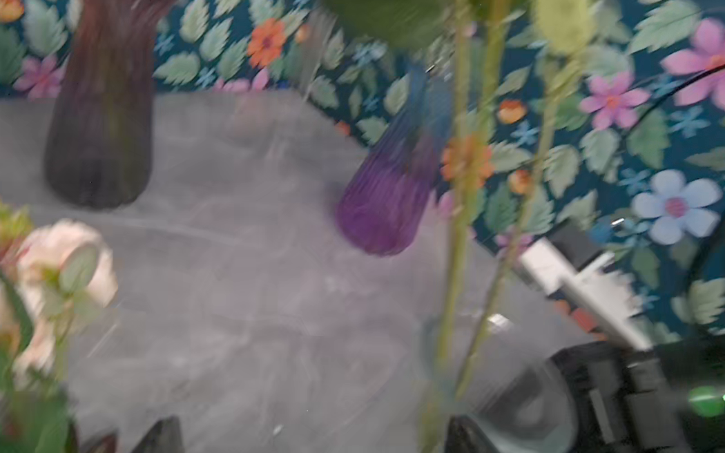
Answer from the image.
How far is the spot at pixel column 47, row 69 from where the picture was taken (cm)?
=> Its depth is about 54.7 centimeters.
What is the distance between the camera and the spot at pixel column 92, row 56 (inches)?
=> I'd say 14.4 inches.
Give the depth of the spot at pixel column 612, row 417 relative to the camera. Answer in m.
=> Roughly 0.290 meters from the viewpoint.
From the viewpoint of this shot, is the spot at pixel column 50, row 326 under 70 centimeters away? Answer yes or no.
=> Yes.
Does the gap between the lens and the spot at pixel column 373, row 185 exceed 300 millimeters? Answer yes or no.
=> Yes.
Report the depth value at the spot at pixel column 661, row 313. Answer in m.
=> The depth is 0.674 meters.
